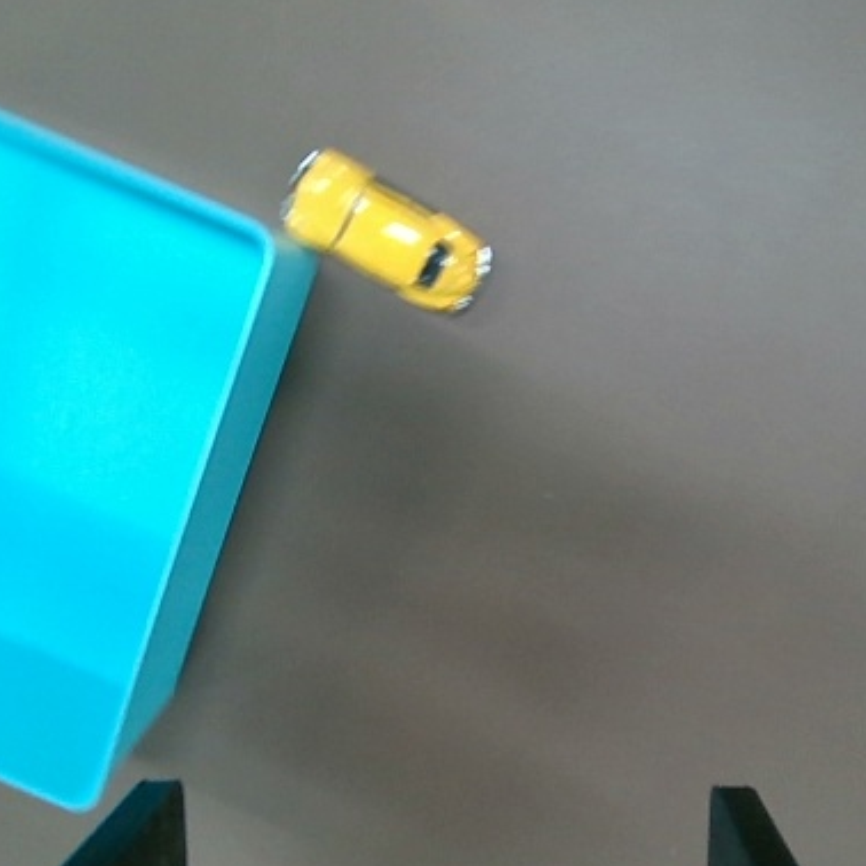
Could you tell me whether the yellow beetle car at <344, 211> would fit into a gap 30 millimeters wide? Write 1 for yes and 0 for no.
0
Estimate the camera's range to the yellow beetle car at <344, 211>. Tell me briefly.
Maybe 454 millimeters.
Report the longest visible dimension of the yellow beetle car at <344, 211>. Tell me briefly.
Looks like 113 millimeters.
